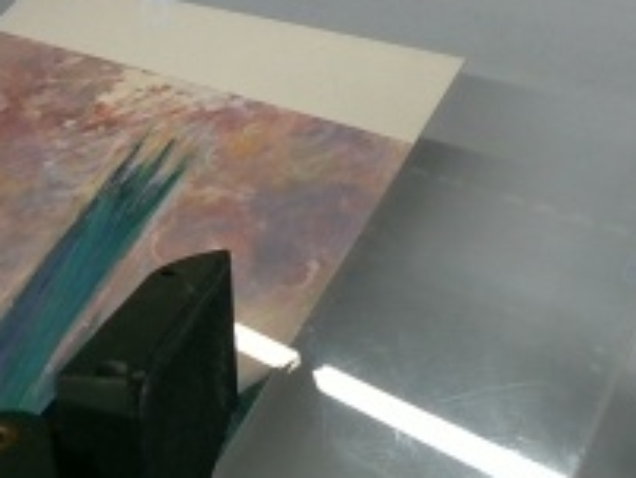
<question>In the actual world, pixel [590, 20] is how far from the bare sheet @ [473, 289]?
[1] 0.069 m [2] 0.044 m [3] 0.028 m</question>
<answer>1</answer>
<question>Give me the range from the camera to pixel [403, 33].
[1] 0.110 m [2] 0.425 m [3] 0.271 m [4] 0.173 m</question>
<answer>4</answer>
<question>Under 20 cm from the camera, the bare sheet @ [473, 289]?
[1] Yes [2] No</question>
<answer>1</answer>
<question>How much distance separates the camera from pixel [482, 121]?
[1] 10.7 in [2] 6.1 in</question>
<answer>2</answer>
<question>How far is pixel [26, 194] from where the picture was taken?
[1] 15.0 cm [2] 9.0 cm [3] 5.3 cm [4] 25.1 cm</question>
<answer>1</answer>
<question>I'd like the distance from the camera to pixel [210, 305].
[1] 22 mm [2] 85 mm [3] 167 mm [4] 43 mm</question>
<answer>2</answer>
